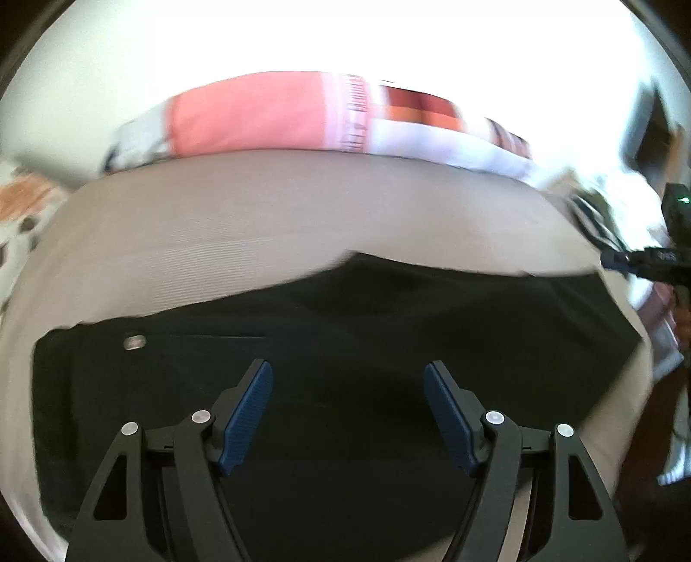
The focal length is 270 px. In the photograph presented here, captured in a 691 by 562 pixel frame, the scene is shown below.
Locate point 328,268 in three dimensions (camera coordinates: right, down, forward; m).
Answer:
(-0.018, -0.023, 0.252)

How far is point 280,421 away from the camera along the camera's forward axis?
0.145 metres

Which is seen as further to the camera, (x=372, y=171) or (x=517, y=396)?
(x=372, y=171)

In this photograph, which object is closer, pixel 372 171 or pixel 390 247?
pixel 390 247

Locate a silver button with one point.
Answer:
(134, 343)

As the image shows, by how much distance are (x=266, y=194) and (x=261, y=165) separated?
0.316 ft

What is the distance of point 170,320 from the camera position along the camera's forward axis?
168 mm

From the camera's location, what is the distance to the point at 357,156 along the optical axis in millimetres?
449

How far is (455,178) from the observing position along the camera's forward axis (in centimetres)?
47.8

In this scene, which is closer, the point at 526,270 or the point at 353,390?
the point at 353,390

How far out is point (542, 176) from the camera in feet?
2.147

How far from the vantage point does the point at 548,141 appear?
569mm

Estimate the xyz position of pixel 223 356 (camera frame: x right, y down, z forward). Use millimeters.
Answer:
(-83, 42, 161)

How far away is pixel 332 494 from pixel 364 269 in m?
0.180

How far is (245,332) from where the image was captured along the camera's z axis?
0.176 meters

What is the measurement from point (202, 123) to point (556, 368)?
61.6cm

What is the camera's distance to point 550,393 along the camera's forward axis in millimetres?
193

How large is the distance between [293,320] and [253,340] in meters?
0.034
